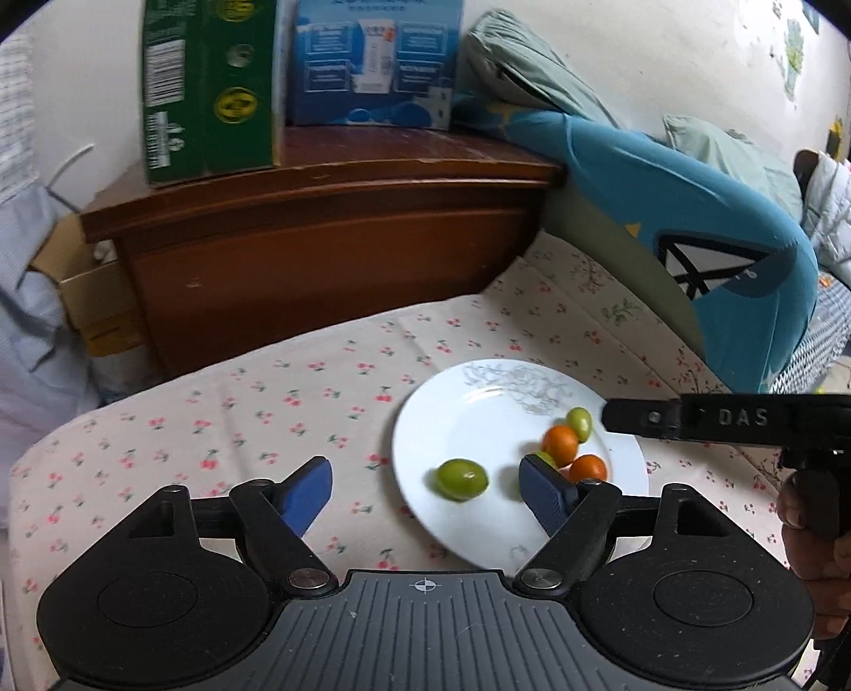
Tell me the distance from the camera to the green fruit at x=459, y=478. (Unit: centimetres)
25.1 cm
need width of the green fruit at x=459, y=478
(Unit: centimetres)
3.6 cm
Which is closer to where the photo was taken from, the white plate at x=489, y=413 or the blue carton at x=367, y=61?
the white plate
